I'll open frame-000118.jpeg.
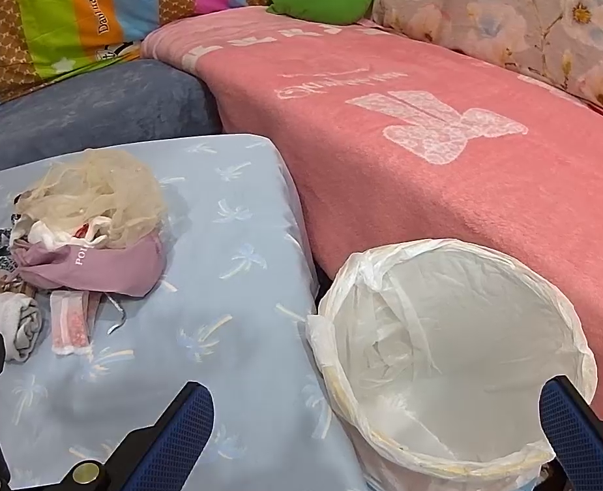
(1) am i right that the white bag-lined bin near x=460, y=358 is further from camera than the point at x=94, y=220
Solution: Yes.
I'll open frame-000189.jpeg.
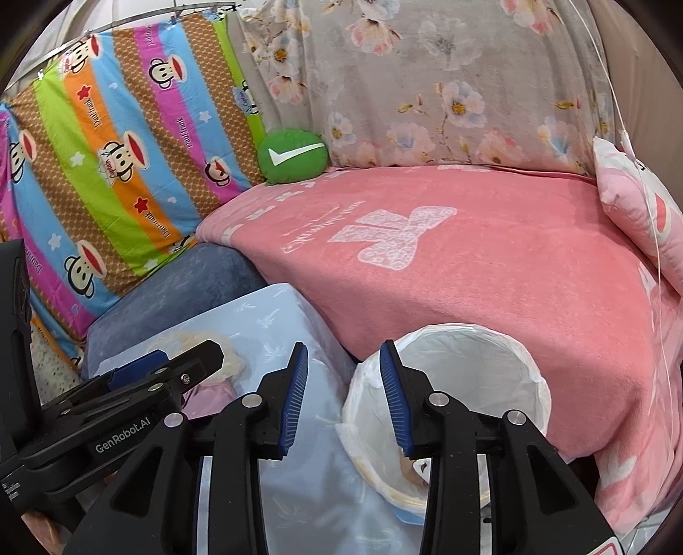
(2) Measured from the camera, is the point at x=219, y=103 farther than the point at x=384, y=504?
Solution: Yes.
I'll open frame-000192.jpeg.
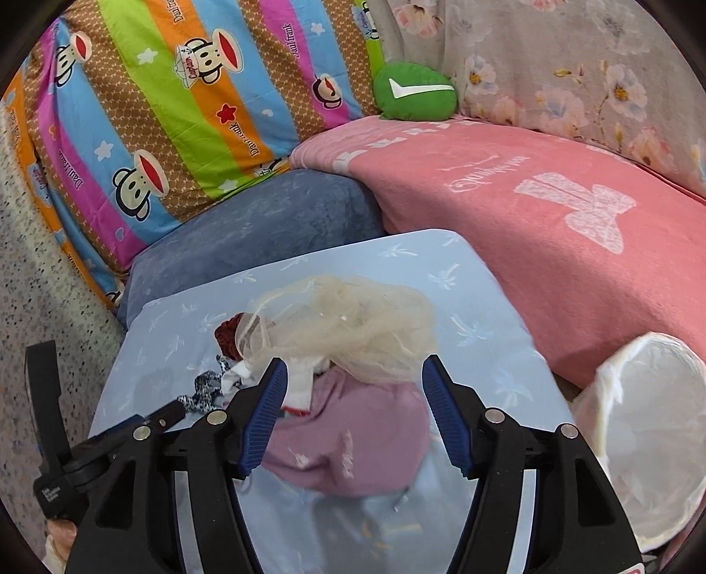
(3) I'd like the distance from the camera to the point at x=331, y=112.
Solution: Roughly 87.8 centimeters.
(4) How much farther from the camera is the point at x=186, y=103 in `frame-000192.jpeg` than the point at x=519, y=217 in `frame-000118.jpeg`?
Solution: 15.2 centimeters.
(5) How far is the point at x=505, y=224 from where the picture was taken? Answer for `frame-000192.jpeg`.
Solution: Roughly 35.7 centimeters.
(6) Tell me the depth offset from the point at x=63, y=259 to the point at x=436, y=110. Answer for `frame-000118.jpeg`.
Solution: Roughly 29.4 centimeters.
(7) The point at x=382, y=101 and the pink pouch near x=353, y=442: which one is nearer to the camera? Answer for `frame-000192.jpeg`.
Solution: The pink pouch near x=353, y=442.
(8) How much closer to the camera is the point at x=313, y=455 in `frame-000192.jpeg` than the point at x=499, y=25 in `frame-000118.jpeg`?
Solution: 70.1 centimeters.
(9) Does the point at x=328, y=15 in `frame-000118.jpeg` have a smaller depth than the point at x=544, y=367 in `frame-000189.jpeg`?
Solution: No.
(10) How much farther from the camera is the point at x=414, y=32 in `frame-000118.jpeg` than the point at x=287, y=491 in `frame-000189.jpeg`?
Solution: 89.2 centimeters.
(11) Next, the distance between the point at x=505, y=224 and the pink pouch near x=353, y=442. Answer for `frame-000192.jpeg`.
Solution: Roughly 36.0 centimeters.
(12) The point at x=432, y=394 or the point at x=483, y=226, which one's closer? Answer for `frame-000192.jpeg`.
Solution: The point at x=432, y=394.
